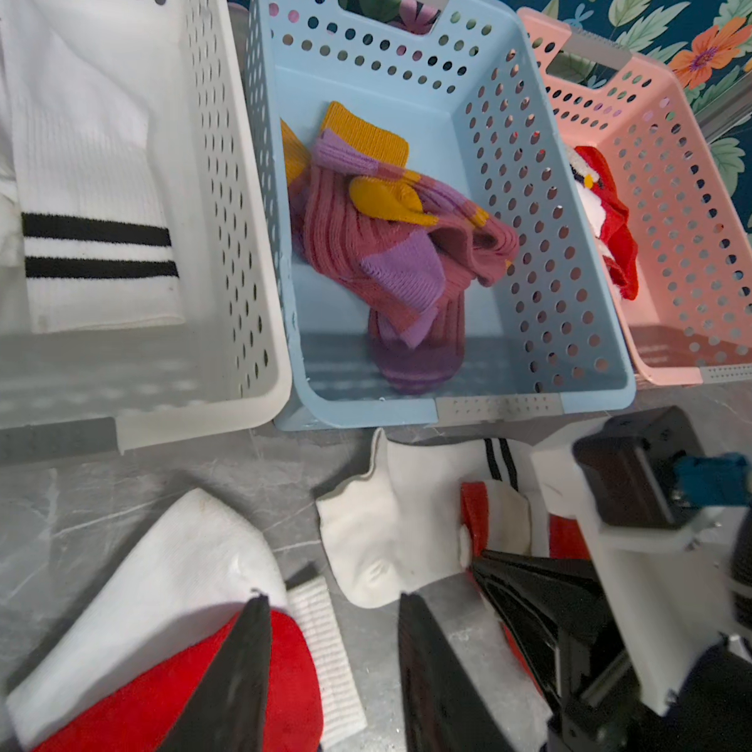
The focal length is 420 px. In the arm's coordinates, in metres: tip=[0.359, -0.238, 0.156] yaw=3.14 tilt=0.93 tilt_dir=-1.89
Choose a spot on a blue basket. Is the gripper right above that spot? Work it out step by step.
Blue basket: pixel (447, 87)
Going straight down, the gripper lands at: (342, 615)
Gap right in the image: about 0.138 m
Gap up in the image: about 0.366 m
Image right, in the arm's axes = (cos(yaw), sin(yaw)) = (cos(3.14), sin(3.14)) = (-1.000, 0.002)
Image up, in the arm's axes = (-sin(yaw), cos(yaw)) = (-0.002, -1.000)
Move = gap right * image right + gap up * image up = 0.138 * (-1.000, 0.002) + 0.366 * (-0.002, -1.000) = (-0.139, -0.366) m
Goal = tip + move = (0.359, -0.238) + (-0.139, -0.366) = (0.220, -0.604) m
Distance to move = sqrt((-0.139)^2 + (-0.366)^2) = 0.392 m
Lined up (within 0.02 m)? 0.392 >= 0.02, so no
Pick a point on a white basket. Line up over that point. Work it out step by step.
White basket: pixel (201, 377)
Going straight down, the gripper lands at: (342, 615)
Gap right in the image: about -0.030 m
Gap up in the image: about 0.101 m
Image right, in the arm's axes = (cos(yaw), sin(yaw)) = (cos(3.14), sin(3.14)) = (-1.000, 0.002)
Image up, in the arm's axes = (-sin(yaw), cos(yaw)) = (-0.002, -1.000)
Move = gap right * image right + gap up * image up = -0.030 * (-1.000, 0.002) + 0.101 * (-0.002, -1.000) = (0.030, -0.101) m
Goal = tip + move = (0.359, -0.238) + (0.030, -0.101) = (0.389, -0.339) m
Distance to move = sqrt(0.030^2 + (-0.101)^2) = 0.105 m
Lined up already (within 0.02 m)? 0.105 >= 0.02, so no
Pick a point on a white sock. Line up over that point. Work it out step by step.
White sock: pixel (101, 270)
Going straight down, the gripper lands at: (342, 615)
Gap right in the image: about -0.086 m
Gap up in the image: about 0.142 m
Image right, in the arm's axes = (cos(yaw), sin(yaw)) = (cos(3.14), sin(3.14)) = (-1.000, 0.002)
Image up, in the arm's axes = (-sin(yaw), cos(yaw)) = (-0.002, -1.000)
Move = gap right * image right + gap up * image up = -0.086 * (-1.000, 0.002) + 0.142 * (-0.002, -1.000) = (0.086, -0.142) m
Goal = tip + move = (0.359, -0.238) + (0.086, -0.142) = (0.445, -0.380) m
Distance to move = sqrt(0.086^2 + (-0.142)^2) = 0.166 m
Lined up already (within 0.02 m)? 0.166 >= 0.02, so no
